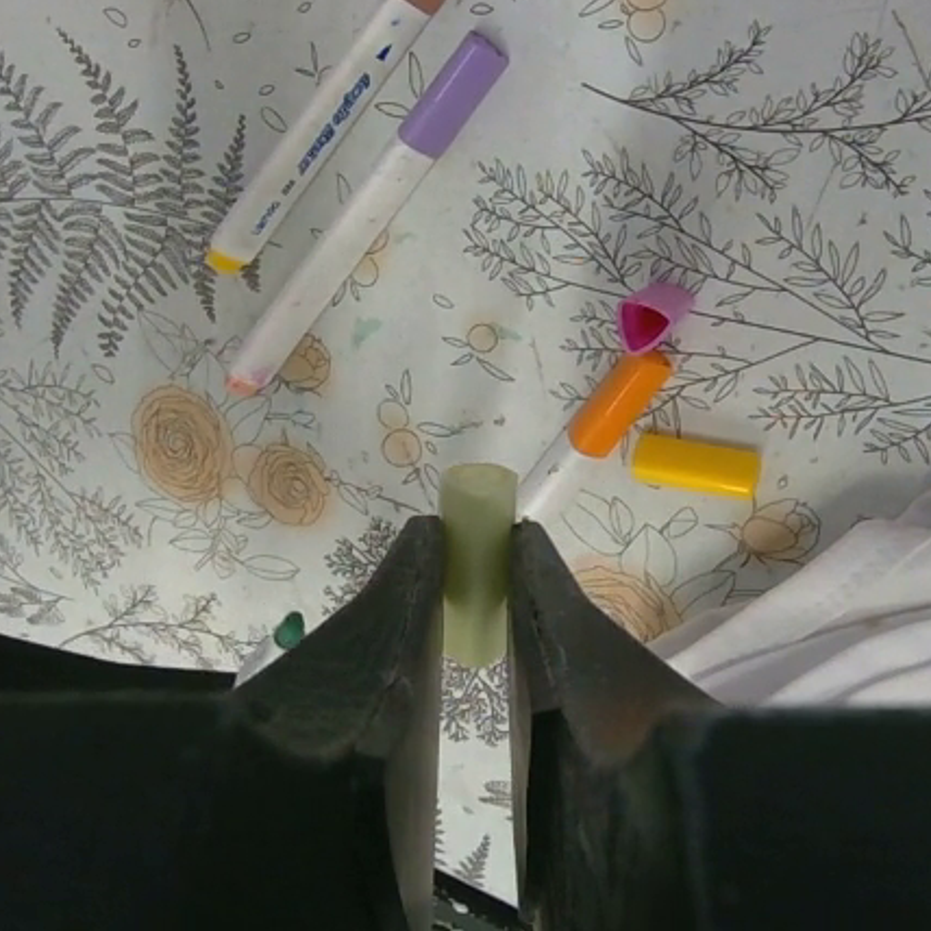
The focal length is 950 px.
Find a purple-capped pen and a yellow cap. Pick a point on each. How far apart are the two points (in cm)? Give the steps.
Purple-capped pen: pixel (477, 64), depth ≈ 22.8 cm
Yellow cap: pixel (675, 462), depth ≈ 23.4 cm
Offset across the image ≈ 10.8 cm
Depth offset = 23.4 - 22.8 = 0.6 cm
Straight-line distance = sqrt(offset across the image^2 + depth offset^2) = sqrt(10.8^2 + 0.6^2) = 10.8 cm
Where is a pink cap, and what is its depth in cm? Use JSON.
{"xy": [655, 305], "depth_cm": 20.5}
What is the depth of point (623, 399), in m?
0.233
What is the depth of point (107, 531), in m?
0.326
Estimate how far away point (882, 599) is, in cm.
21.5
